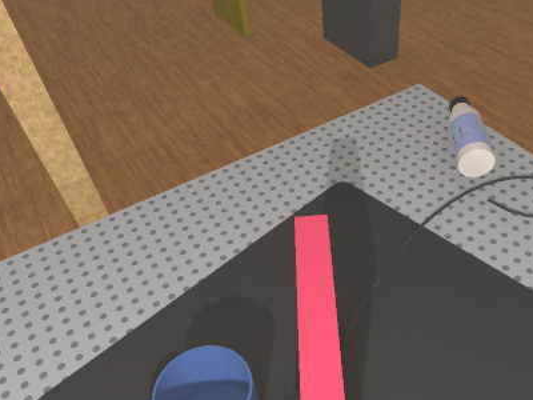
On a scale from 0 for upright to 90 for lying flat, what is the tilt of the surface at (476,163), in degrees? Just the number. 0
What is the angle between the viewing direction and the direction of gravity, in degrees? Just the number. 48
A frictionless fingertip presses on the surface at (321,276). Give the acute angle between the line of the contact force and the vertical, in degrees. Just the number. 0
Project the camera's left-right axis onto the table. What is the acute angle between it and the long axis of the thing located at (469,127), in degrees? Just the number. 85
